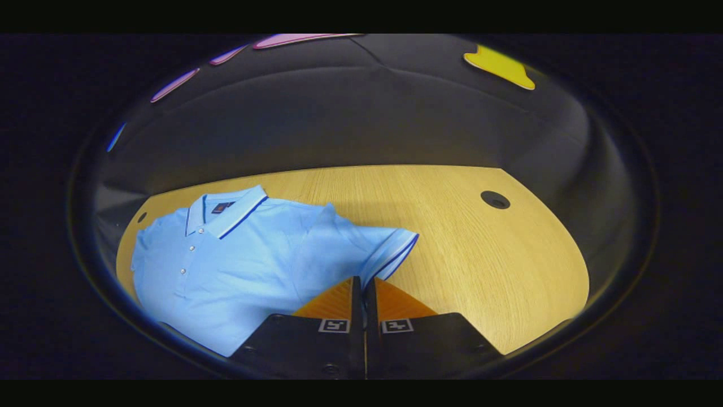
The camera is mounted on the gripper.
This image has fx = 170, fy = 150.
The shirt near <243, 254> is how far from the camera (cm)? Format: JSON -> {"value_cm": 16.6}
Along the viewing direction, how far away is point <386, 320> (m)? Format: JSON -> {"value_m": 0.070}
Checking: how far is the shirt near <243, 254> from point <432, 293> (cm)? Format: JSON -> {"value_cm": 21.7}
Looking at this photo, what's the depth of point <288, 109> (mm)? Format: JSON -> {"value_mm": 199}
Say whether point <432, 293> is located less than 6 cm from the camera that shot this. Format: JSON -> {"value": false}
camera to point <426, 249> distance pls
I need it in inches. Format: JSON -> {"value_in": 7.0}
